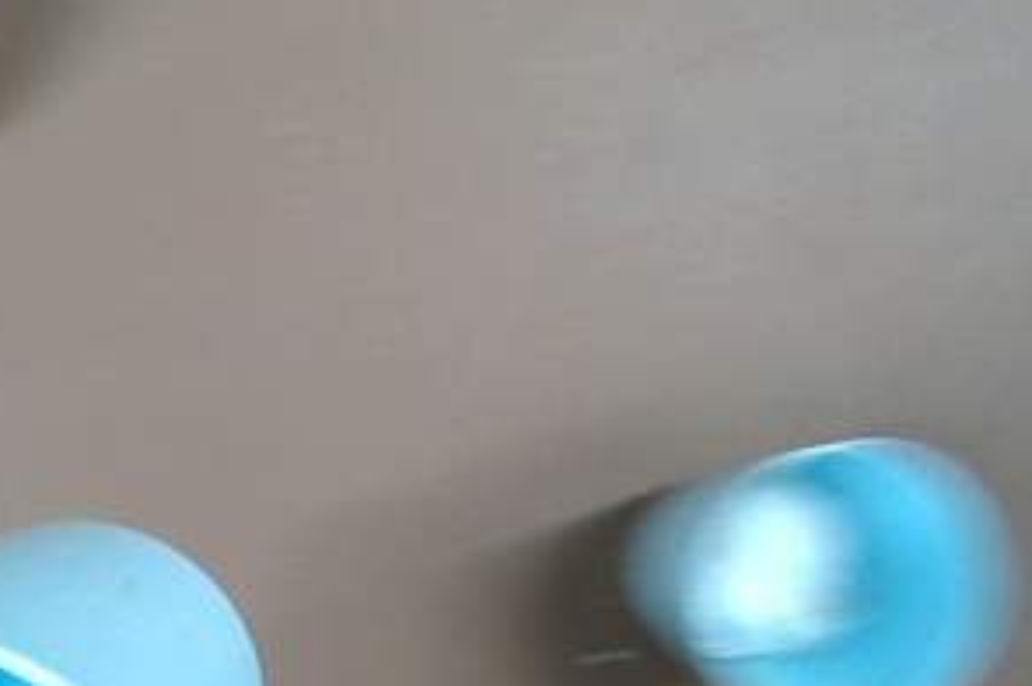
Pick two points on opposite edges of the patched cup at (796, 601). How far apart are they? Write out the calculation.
Real span ≈ 12.7 cm
Opposite edges: (650, 634), (1012, 553)
Span in pixels = sqrt((1012 - 650)^2 + (634 - 553)^2) = 371 px
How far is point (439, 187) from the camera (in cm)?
42.7
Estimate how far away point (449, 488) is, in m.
0.43
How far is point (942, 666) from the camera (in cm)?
35.2
